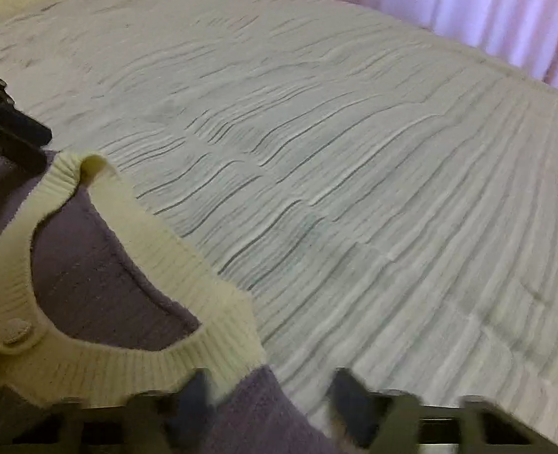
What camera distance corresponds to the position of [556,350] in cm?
17.5

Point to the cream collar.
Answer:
[178, 245]

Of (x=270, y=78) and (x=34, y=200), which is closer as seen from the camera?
(x=34, y=200)

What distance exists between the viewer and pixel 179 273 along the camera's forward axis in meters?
0.158

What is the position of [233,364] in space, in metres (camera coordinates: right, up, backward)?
(-0.017, -0.050, -0.130)

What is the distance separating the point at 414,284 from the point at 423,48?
1.888 feet

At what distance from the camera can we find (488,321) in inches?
7.35

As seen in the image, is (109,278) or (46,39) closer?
(109,278)

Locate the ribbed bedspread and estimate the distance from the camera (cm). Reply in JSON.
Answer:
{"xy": [367, 150], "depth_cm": 29.9}

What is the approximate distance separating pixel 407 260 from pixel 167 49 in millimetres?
433

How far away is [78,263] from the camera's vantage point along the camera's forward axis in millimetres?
170

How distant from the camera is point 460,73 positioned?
0.531 m

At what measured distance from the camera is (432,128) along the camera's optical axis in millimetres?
352

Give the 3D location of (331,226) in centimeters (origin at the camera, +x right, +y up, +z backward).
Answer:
(3.2, 0.0, -22.8)

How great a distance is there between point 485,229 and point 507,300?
0.065m

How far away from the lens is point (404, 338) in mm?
175

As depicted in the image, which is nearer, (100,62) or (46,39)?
(100,62)

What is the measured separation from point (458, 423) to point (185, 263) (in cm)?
13.0

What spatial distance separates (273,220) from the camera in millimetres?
227
